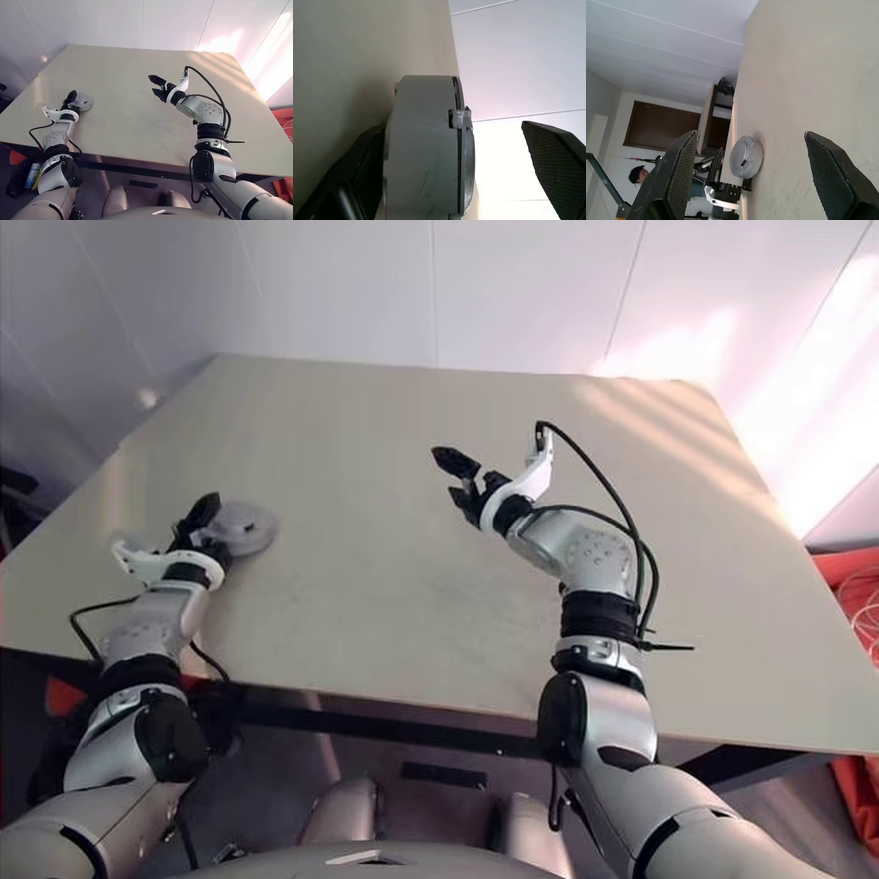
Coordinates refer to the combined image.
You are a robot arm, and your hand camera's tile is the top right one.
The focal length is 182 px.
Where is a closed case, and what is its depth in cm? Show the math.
Location: (746, 156)
Endpoints: (739, 177), (752, 138)
Apparent size = √((752 - 739)² + (177 - 138)²) = 41 px
True size ≈ 9.7 cm
Depth = focal length × true size / apparent size = 182 × 9.7 / 41 = 43.1 cm
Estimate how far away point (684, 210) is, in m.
0.079
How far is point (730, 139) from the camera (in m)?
0.723
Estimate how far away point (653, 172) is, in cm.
7.1
